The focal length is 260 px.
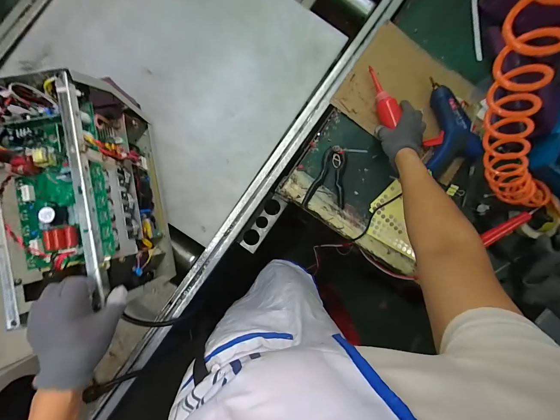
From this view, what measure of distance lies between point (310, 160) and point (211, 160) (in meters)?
0.23

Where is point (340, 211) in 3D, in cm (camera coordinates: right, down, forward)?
(13.7, 0.2, 58.7)

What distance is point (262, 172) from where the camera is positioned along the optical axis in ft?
1.97

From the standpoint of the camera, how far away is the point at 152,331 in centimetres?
57.7

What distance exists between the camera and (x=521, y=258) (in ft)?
1.92

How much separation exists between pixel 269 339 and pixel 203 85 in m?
0.56

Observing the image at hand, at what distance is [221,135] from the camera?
0.60m

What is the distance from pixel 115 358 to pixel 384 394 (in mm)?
611

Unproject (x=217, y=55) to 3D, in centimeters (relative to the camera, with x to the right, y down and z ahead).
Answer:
(-14.6, -36.0, 60.2)

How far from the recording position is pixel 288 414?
18.1 centimetres

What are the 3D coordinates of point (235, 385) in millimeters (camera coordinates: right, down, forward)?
(-38, 151, 223)

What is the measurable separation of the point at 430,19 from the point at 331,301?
0.87 metres

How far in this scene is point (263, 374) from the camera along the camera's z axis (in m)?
0.22

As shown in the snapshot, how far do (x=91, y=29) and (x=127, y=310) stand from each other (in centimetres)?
63.8

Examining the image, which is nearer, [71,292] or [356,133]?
[71,292]

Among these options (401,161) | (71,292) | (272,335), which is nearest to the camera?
(71,292)

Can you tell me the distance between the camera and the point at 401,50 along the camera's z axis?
0.60 metres

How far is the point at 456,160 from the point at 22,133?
2.619 feet

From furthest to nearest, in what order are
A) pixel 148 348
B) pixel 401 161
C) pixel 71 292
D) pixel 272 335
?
1. pixel 148 348
2. pixel 401 161
3. pixel 272 335
4. pixel 71 292

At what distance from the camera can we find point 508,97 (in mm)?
410

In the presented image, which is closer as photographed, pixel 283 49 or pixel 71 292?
pixel 71 292

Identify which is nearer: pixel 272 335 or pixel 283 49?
pixel 272 335

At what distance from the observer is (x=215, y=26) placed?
0.60 m
